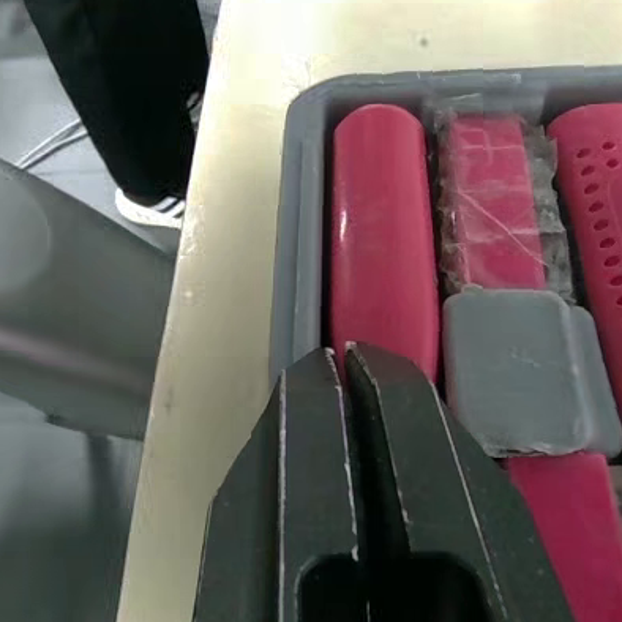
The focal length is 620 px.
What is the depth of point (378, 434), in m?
0.070
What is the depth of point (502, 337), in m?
0.106
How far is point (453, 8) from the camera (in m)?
0.179
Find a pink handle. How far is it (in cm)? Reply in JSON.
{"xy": [384, 292], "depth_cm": 10.9}
